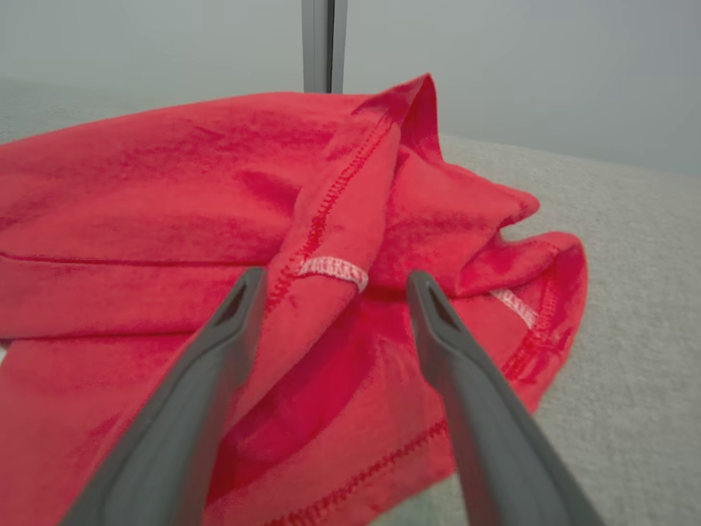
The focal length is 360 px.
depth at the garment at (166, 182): 14.1 cm
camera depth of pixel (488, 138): 55.6 cm
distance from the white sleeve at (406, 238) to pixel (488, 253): Not in this picture
